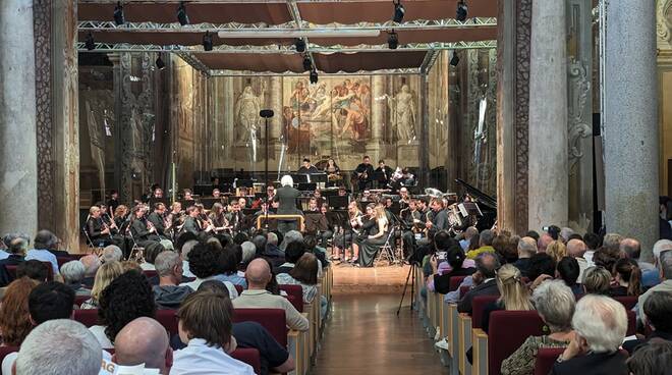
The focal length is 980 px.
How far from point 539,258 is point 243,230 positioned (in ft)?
44.2

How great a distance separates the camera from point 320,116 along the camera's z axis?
36.0m

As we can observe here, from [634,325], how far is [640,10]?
4.84m

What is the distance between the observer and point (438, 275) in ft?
32.3

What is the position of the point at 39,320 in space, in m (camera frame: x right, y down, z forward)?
(-1.42, 0.64, 4.71)

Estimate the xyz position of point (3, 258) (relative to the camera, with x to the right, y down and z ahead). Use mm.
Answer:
(-3378, 719, 10000)

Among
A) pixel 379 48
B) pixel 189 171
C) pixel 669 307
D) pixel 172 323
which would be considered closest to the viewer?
pixel 669 307

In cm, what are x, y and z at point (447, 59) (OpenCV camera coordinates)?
(319, -365, 2814)

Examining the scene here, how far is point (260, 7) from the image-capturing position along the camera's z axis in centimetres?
2094

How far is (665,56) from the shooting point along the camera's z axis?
1836 cm

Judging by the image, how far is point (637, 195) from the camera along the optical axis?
9.77 m

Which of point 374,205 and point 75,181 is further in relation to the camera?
point 374,205

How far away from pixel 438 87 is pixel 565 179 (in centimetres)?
1761

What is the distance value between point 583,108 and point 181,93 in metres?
18.9

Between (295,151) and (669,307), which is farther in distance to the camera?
(295,151)

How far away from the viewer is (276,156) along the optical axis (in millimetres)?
35969

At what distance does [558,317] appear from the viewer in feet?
16.6

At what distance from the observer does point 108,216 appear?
67.2ft

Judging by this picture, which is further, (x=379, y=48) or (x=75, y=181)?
(x=379, y=48)

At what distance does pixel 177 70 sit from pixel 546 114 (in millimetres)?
18498

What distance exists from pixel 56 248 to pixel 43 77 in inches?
145

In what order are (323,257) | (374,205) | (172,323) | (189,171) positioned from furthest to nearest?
(189,171)
(374,205)
(323,257)
(172,323)

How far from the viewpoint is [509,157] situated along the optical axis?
13844 millimetres
